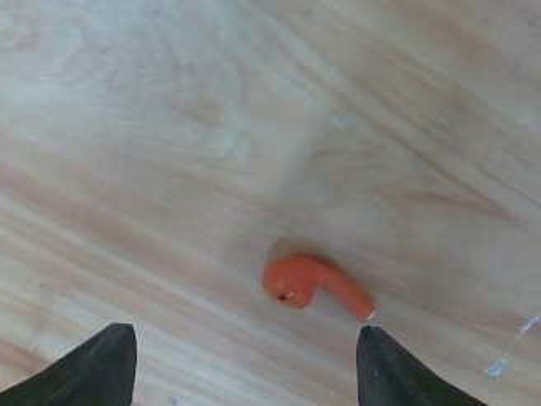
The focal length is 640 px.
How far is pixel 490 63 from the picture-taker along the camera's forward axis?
0.15m

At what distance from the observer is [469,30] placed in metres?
0.15

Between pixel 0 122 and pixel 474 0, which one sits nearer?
pixel 474 0

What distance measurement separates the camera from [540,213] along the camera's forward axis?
6.52 inches

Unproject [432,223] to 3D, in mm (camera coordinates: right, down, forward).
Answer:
(43, 6, 171)

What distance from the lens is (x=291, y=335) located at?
0.19m

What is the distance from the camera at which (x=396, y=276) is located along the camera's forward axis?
0.586 ft

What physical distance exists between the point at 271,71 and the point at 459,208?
6.0 centimetres

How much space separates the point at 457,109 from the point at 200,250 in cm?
7.9

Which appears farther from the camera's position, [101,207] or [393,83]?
[101,207]

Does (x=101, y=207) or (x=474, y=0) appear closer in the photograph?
(x=474, y=0)

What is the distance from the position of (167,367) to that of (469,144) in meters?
0.11

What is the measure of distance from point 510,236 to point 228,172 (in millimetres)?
77

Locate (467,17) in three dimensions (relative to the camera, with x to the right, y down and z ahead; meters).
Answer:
(0.045, -0.042, 0.150)

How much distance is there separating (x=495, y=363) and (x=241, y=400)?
0.08m

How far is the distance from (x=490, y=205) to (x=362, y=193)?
0.109 ft

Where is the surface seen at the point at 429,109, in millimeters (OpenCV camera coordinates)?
(39, -23, 159)

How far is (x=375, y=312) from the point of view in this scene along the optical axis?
0.18 m

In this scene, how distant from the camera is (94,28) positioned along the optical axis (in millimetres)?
164

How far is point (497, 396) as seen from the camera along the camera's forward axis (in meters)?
0.19

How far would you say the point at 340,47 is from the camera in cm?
15.7
